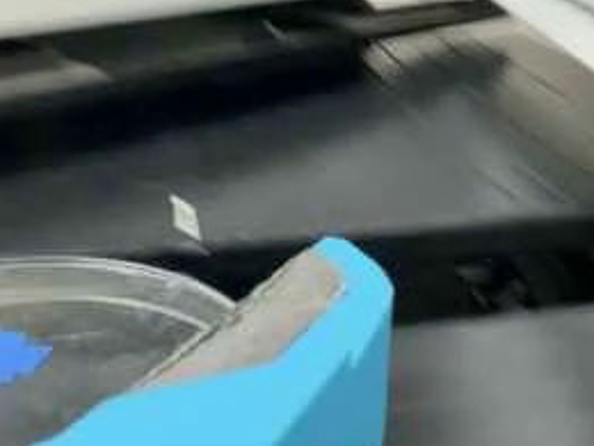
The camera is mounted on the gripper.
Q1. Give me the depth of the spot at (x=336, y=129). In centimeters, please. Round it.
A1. about 39 cm

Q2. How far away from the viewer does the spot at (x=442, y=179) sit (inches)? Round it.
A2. about 13 in

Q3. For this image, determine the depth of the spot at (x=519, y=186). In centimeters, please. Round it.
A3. about 33 cm

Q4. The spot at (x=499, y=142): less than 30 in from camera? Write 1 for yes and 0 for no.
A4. 1

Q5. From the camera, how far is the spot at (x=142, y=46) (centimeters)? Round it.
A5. about 40 cm

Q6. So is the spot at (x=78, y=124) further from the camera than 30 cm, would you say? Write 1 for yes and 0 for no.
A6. 1

